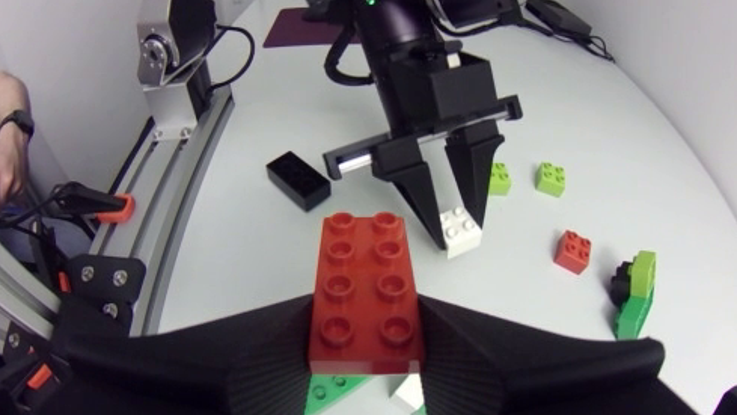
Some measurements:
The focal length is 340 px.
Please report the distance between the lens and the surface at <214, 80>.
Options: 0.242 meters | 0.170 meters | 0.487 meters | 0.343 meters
0.487 meters
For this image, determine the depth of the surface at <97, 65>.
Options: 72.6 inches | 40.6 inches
40.6 inches
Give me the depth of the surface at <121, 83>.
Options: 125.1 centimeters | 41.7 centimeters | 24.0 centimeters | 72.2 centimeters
125.1 centimeters
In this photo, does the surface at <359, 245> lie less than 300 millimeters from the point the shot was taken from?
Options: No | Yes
Yes
